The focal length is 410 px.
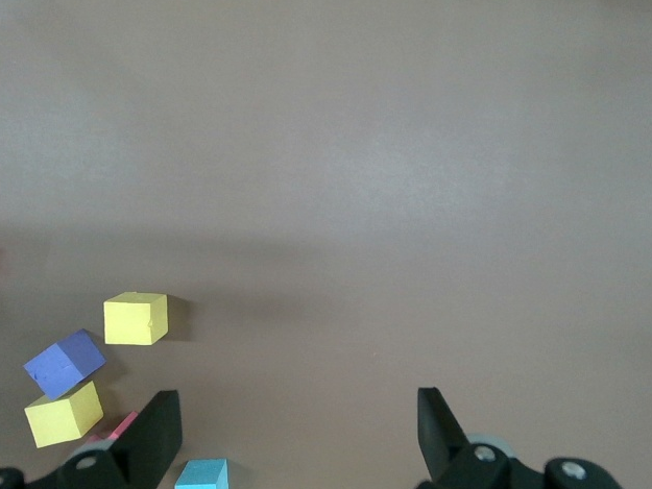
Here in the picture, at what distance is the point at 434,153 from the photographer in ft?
1.87

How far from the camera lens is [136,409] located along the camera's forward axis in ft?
2.01

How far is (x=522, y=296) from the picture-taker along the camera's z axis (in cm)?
58.7

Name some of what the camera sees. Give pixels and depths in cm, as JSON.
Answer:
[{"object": "sky blue block", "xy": [201, 479], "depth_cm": 57.2}]

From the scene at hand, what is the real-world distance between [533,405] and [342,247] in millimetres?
375

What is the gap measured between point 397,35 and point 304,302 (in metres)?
0.40

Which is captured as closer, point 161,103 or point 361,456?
point 161,103

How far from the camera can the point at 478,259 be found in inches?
22.93

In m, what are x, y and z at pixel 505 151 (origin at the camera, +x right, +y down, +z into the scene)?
(0.253, -0.131, 0.567)

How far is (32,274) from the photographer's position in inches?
23.26

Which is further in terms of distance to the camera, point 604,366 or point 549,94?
point 604,366

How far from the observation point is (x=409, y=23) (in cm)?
55.3

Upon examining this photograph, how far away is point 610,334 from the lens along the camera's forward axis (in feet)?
1.94

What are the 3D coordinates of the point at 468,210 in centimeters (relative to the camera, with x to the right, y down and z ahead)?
(20.4, -4.9, 57.6)

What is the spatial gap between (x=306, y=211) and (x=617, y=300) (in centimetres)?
47.4

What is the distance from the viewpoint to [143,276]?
1.935 feet

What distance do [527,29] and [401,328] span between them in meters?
0.45
